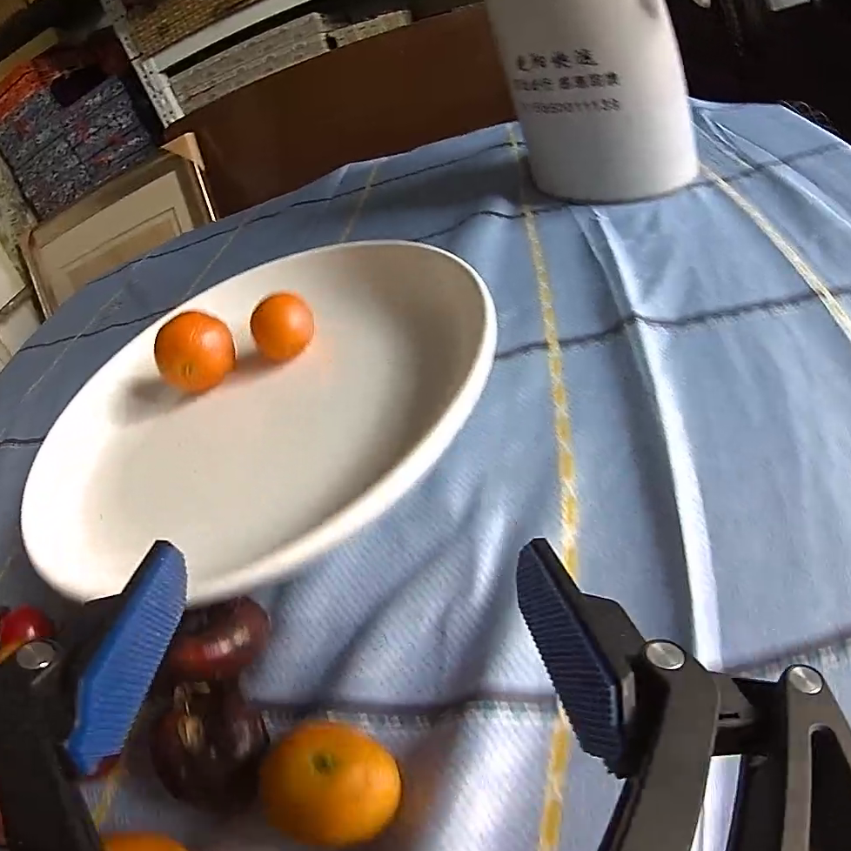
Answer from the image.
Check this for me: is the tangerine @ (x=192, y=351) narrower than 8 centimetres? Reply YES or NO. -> YES
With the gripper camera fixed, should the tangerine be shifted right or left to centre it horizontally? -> right
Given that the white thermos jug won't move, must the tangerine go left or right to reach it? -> right
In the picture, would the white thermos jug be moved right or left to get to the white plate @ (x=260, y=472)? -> left
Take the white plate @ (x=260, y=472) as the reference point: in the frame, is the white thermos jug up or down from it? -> up
